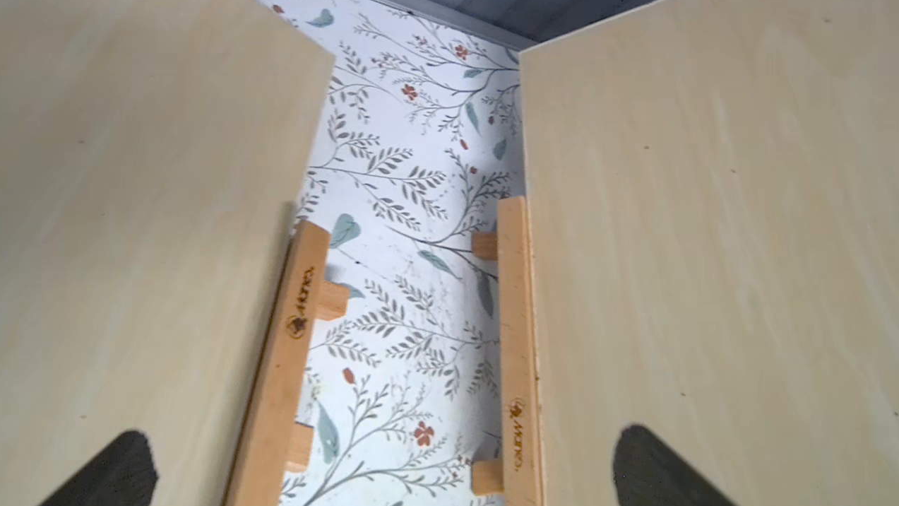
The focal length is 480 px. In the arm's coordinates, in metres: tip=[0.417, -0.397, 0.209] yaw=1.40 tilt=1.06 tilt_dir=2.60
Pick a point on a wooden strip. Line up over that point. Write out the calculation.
Wooden strip: pixel (515, 231)
Where the gripper would land: (208, 451)
Offset right in the picture ≈ 0.196 m
Offset up in the picture ≈ 0.130 m
Picture right, in the arm's axes = (cos(yaw), sin(yaw)) = (cos(1.40), sin(1.40)) = (0.170, 0.985)
Picture up, in the arm's axes = (-sin(yaw), cos(yaw)) = (-0.985, 0.170)
Move = offset right × picture right + offset up × picture up = 0.196 × (0.170, 0.985) + 0.130 × (-0.985, 0.170) = (-0.095, 0.215) m
Target = tip + move = (0.417, -0.397) + (-0.095, 0.215) = (0.322, -0.182) m
Length of the move = √((-0.095)² + 0.215²) = 0.235 m
Lined up already (within 0.02 m)? 0.235 ≥ 0.02, so no
